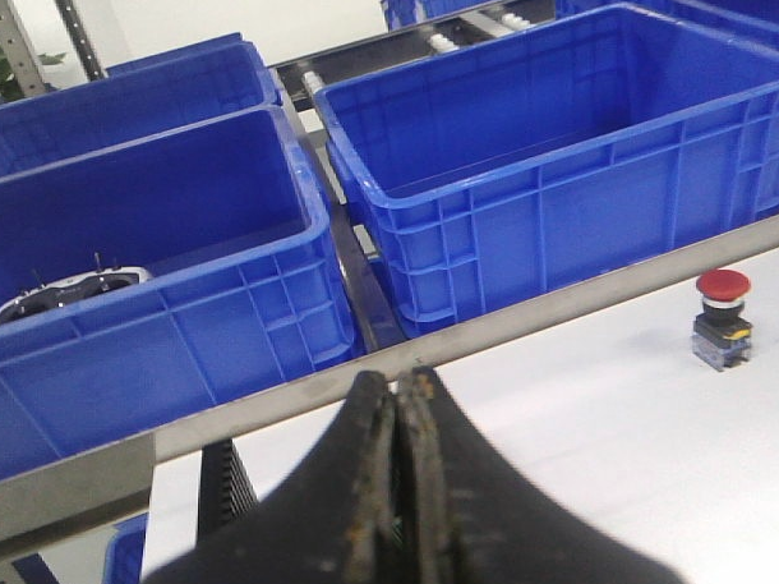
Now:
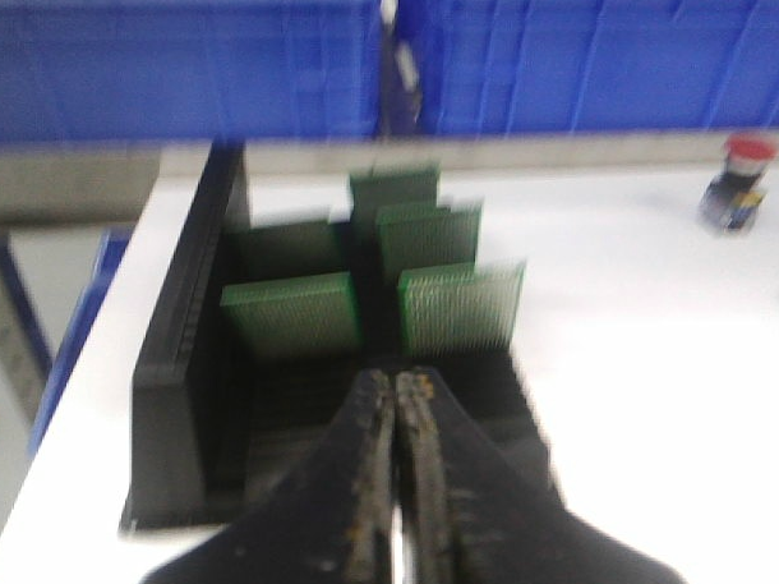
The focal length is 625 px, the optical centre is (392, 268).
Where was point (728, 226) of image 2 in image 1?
[724, 366]
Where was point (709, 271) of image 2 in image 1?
[725, 429]
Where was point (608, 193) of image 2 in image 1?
[598, 348]
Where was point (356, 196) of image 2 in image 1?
hidden
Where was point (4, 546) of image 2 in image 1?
out of view
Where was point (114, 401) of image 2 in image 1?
out of view
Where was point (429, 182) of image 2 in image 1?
hidden
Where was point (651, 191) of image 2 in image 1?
[639, 333]
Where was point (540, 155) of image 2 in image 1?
[521, 323]
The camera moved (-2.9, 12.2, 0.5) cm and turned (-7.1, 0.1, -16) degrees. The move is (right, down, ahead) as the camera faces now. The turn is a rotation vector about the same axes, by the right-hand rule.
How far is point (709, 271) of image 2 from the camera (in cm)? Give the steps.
Same point in image 1: (725, 429)
Lens distortion: small
Without the rotation = (725, 429) rotated by (7.1, -0.1, 16) degrees = (668, 431)
Parallax in y = 431 − 271 = 160 px
Pixels from centre = 431 − 268 = 163 px
Depth = (focal length × move down − pixels from centre × move ahead) ÷ parallax = (625 × 12.2 − 163 × 0.5) ÷ 160 = (7625 − 81.5) ÷ 160 = 7543.5 ÷ 160 = 47.1 cm
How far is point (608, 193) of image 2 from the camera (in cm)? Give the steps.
Same point in image 1: (598, 348)
Lens distortion: small
Without the rotation = (598, 348) rotated by (7.1, -0.1, 16) degrees = (575, 324)
Parallax in y = 324 − 193 = 131 px
Pixels from centre = 324 − 268 = 56 px
Depth = (focal length × move down − pixels from centre × move ahead) ÷ parallax = (625 × 12.2 − 56 × 0.5) ÷ 131 = (7625 − 28) ÷ 131 = 7597 ÷ 131 = 58.0 cm
